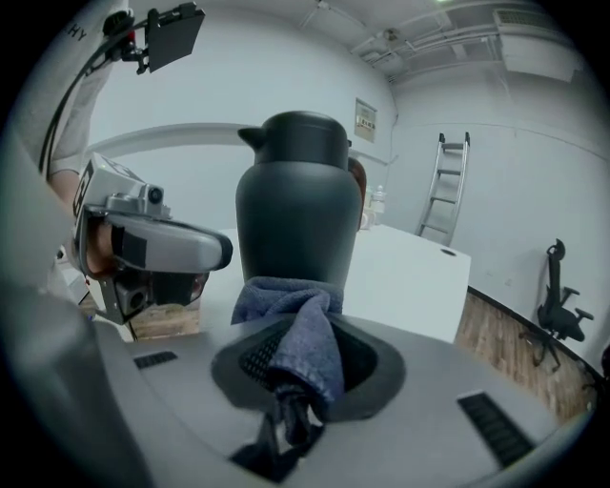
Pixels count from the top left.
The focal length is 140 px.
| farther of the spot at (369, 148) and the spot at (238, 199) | the spot at (369, 148) |
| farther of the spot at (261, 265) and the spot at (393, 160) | the spot at (393, 160) |
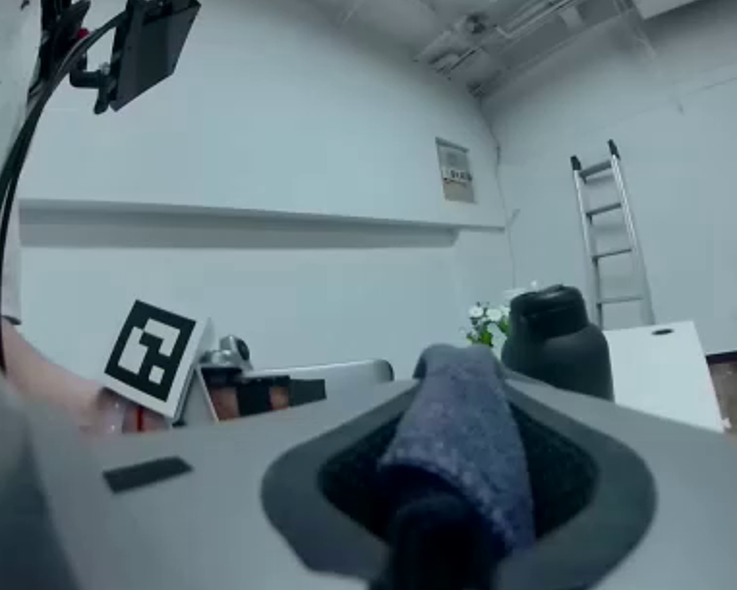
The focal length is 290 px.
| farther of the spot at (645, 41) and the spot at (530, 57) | the spot at (530, 57) |
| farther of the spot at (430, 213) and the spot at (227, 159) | the spot at (430, 213) |
